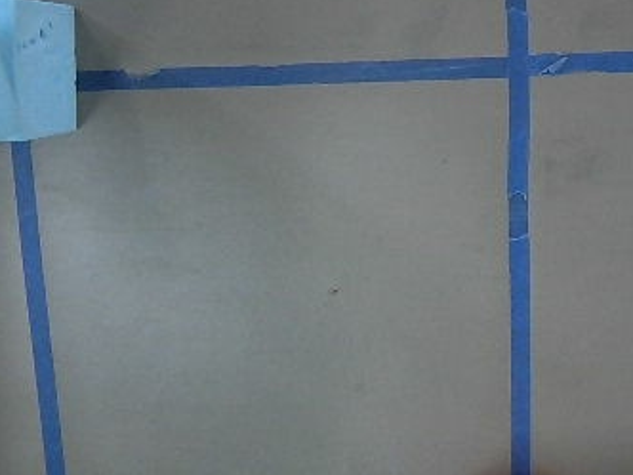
How far apart are pixel (592, 220) and pixel (626, 63) in real space, point to point?
[a] 37.9 cm
[b] 13.1 cm
[c] 7.7 cm
[d] 22.3 cm
Answer: c
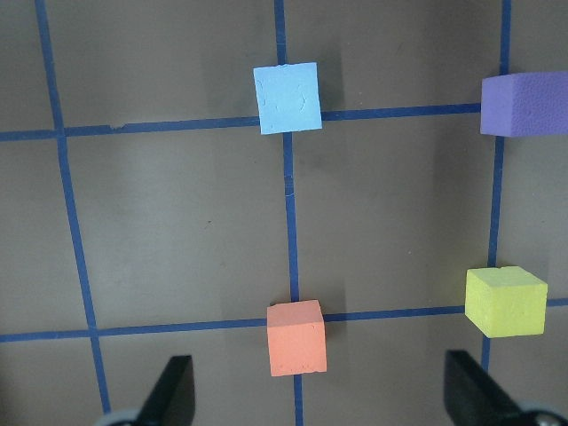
How far apart are pixel (524, 234) and pixel (538, 56) in real space, point to point?
[a] 19.8 cm
[b] 10.0 cm
Answer: a
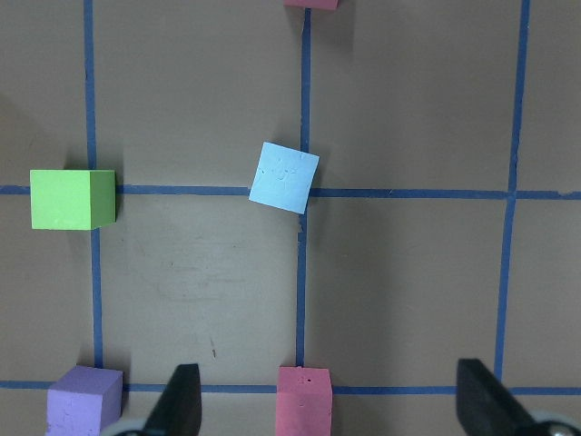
How far apart are pixel (182, 271) and pixel (63, 85) in real space, point to point?
[a] 24.4 cm
[b] 51.1 cm
[c] 11.7 cm
Answer: a
